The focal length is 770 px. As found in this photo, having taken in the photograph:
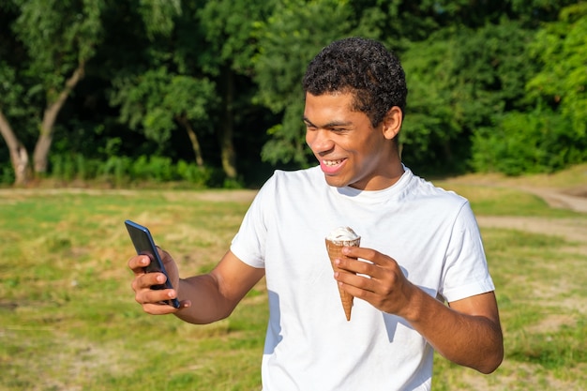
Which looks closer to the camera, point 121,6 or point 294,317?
point 294,317

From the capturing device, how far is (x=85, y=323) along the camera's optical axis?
802 cm

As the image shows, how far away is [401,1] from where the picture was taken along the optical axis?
31625 mm

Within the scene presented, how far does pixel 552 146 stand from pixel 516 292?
2102cm

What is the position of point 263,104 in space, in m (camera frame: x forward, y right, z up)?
(34.16, -1.35, 4.04)

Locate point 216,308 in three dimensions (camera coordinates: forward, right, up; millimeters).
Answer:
(2477, -249, -362)

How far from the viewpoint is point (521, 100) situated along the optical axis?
31.7 m

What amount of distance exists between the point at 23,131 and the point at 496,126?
18625 mm

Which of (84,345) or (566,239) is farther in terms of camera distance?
(566,239)

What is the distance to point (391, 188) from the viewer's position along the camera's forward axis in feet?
7.53

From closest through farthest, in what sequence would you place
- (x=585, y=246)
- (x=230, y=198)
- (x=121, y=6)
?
(x=585, y=246) < (x=230, y=198) < (x=121, y=6)

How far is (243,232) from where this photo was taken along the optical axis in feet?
8.16

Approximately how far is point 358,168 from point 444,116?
29480 mm

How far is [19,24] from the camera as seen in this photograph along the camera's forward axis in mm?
24984

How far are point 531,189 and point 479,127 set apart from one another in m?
7.18

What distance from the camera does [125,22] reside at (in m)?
28.2

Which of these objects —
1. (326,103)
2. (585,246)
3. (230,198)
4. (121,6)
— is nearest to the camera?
(326,103)

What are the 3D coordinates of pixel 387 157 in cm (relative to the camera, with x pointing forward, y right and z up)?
(236, 29, 12)

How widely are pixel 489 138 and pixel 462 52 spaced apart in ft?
12.0

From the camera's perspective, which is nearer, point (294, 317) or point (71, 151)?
point (294, 317)

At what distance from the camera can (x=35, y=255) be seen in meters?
11.2

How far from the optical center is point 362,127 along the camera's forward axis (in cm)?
226

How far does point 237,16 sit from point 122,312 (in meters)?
23.5
